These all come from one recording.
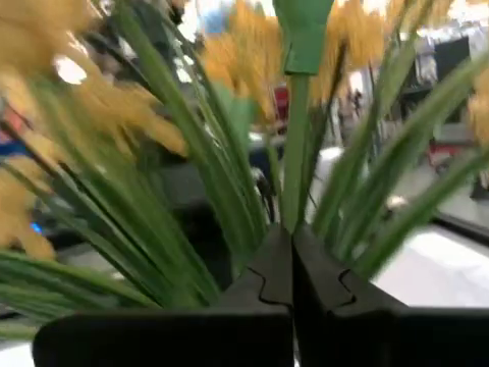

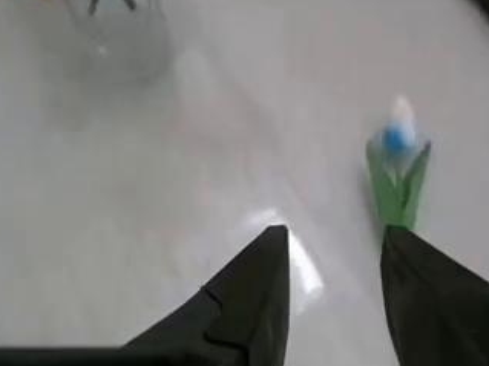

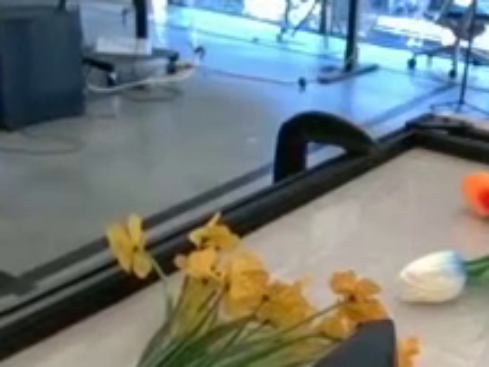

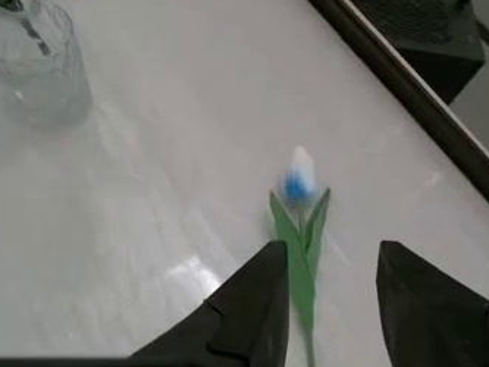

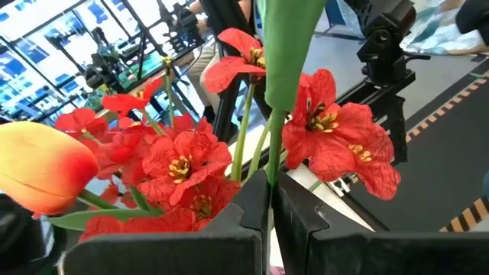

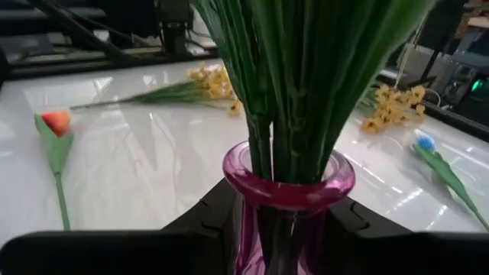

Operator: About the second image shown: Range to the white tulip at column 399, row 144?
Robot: 37.2 cm
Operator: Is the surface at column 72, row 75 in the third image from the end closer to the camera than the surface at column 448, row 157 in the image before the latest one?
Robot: yep
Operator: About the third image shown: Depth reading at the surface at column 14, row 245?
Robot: 242.9 cm
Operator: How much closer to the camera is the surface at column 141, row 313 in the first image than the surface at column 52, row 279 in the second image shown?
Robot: 31.2 cm
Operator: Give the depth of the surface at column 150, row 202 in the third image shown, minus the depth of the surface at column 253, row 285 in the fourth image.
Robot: 266.0 cm
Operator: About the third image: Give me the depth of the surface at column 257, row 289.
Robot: 41.4 cm
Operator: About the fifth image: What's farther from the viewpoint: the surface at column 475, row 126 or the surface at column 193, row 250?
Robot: the surface at column 475, row 126
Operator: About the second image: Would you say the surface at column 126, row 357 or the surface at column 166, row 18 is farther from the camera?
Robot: the surface at column 166, row 18
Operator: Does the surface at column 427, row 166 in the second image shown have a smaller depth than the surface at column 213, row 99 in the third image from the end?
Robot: yep
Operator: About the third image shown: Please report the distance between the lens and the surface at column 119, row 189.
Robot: 288.0 cm
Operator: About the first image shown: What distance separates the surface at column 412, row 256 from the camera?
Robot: 46.1 cm
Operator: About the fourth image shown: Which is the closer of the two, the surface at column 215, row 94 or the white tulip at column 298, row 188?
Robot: the white tulip at column 298, row 188
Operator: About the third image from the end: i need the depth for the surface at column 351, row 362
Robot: 34.2 cm
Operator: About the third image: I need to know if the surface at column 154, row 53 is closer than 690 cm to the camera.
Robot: yep
